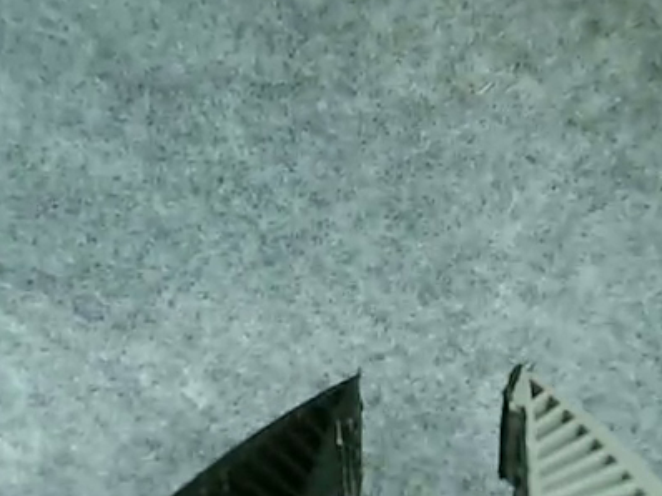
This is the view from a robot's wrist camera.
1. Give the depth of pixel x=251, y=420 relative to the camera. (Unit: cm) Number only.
14.7
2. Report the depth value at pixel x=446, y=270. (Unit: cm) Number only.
14.7
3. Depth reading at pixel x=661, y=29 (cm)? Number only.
14.8
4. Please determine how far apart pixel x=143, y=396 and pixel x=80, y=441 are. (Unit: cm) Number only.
1.5
